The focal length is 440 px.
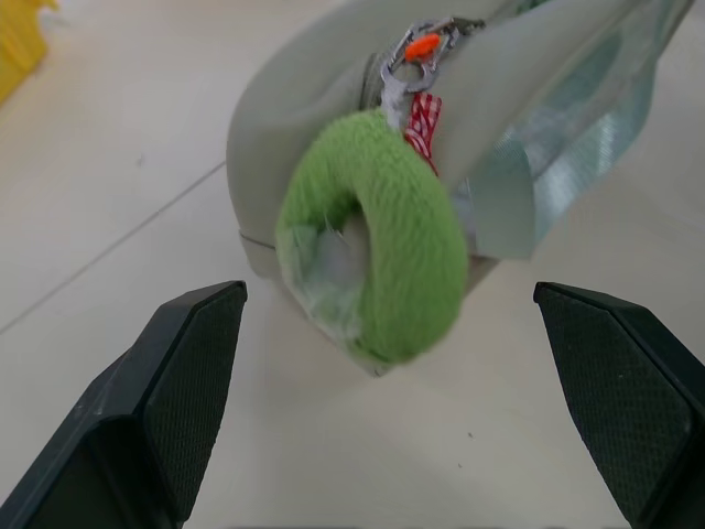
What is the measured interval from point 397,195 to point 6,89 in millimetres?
379

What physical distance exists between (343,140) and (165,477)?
7.9cm

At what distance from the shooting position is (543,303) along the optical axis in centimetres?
10.2

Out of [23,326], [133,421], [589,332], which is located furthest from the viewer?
[23,326]

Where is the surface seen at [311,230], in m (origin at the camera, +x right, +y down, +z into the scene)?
(-0.011, -0.009, 0.114)

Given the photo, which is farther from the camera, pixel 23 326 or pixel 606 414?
pixel 23 326

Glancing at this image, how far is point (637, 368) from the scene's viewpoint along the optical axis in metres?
0.067

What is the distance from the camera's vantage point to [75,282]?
0.257 metres

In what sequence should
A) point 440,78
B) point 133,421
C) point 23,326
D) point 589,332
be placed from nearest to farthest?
point 133,421
point 589,332
point 440,78
point 23,326

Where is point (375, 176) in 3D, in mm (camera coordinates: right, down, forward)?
(5, -20, 96)

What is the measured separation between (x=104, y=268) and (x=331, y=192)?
0.692ft

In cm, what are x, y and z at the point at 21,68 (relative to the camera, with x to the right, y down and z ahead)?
(-25.8, -15.5, 33.4)

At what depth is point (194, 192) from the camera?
11.30 inches

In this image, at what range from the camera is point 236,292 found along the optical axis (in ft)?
0.322

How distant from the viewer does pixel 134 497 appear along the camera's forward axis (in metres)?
0.060

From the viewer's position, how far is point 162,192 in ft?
0.943

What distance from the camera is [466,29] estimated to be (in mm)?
129

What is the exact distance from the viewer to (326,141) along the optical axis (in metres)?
0.110

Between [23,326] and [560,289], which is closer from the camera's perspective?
[560,289]

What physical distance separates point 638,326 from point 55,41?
18.59 inches

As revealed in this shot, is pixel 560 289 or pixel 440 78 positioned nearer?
pixel 560 289

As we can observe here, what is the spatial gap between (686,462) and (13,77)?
0.445m

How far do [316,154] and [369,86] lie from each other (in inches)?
1.33
